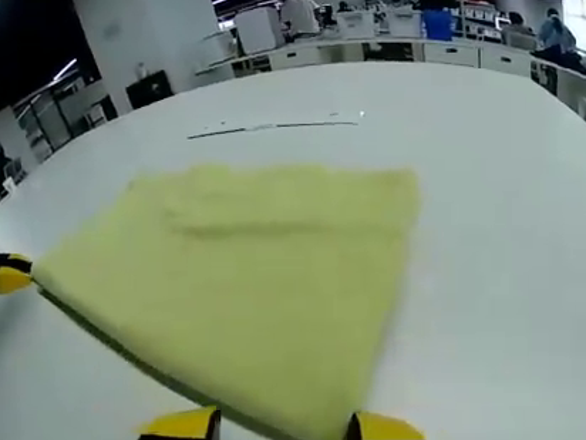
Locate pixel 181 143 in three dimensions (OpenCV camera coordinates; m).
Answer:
(-0.191, -0.140, 0.489)

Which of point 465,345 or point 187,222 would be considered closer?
point 465,345

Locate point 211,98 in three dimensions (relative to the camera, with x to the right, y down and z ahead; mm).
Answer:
(-226, -356, 794)

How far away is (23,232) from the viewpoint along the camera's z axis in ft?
1.381

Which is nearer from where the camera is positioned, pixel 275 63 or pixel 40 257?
pixel 40 257

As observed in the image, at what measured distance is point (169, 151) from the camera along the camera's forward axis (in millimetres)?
469

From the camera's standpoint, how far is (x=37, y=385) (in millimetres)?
140

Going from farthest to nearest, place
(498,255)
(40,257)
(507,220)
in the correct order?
(40,257), (507,220), (498,255)

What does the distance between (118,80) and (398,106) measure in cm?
321.2

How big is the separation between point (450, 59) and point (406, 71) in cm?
149.9

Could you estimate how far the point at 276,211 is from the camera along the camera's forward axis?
9.36 inches

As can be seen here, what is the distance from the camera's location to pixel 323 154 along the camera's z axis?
1.049ft

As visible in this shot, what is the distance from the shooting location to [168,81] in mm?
2429

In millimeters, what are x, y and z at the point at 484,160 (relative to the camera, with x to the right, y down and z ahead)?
(196, -70, 262)

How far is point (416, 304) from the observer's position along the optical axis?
0.149m

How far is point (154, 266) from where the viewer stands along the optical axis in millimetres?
218

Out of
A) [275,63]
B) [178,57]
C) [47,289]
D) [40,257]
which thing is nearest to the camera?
[47,289]

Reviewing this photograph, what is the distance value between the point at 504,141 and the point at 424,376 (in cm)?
31.5

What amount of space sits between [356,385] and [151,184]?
13.74 inches

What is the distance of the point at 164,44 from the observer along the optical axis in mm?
2262

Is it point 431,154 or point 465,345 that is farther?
point 431,154

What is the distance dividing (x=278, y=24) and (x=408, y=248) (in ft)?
8.609

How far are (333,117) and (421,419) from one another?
0.393 metres
